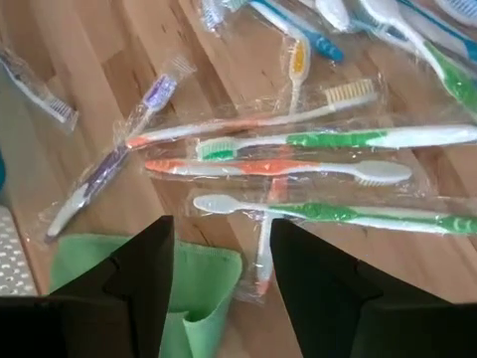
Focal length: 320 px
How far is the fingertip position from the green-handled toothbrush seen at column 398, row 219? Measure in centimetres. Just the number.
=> 15.2
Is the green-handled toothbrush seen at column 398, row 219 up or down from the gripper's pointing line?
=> down
